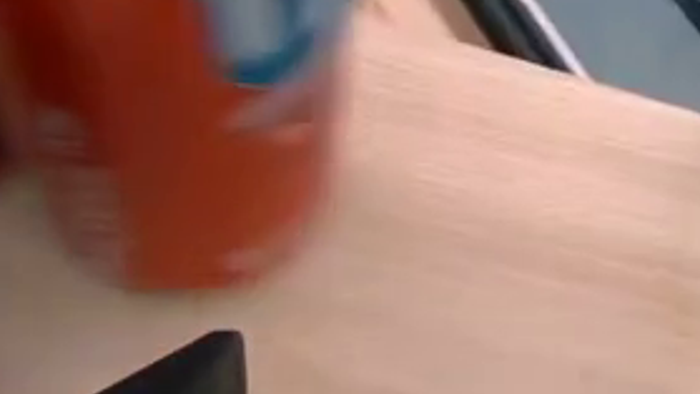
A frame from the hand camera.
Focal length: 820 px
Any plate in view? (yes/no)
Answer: no
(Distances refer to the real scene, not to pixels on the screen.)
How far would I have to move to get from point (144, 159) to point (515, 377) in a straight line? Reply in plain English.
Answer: Somewhere around 0.092 m.
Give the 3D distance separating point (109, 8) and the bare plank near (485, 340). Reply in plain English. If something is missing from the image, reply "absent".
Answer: Approximately 0.109 m.
